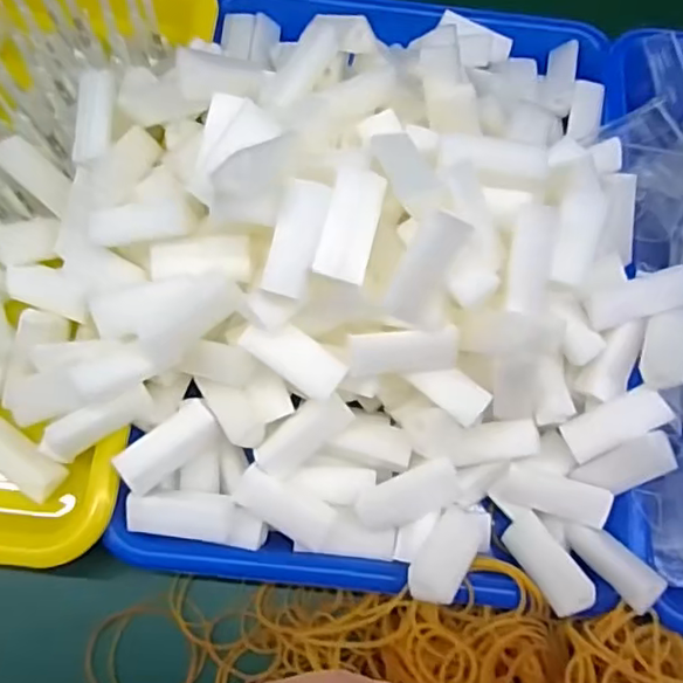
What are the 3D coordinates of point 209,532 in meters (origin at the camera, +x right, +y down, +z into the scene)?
(-0.058, 0.084, 0.303)

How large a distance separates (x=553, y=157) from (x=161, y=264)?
0.604ft

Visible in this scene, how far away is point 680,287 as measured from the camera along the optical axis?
313mm

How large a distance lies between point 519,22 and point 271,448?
0.30 meters

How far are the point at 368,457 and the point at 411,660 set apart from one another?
0.09m

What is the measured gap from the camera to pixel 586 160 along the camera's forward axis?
1.033 ft

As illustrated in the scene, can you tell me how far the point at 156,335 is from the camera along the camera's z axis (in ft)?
0.92

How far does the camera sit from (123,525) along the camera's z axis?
0.999ft

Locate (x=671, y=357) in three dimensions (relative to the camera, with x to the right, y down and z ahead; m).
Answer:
(0.146, 0.007, 0.305)

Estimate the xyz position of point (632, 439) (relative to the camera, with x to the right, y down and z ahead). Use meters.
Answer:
(0.127, 0.043, 0.302)

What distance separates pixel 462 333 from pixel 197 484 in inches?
5.52

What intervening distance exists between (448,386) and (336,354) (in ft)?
0.17

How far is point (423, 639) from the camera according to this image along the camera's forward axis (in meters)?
0.29

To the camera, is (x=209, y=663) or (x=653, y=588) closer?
(x=653, y=588)

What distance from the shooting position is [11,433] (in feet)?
1.05

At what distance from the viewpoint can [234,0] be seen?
1.335 ft

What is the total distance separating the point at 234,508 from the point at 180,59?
0.642 feet

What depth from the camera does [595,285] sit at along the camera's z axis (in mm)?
317

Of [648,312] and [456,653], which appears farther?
[648,312]

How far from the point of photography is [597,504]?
0.31m

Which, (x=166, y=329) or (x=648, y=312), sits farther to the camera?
(x=648, y=312)
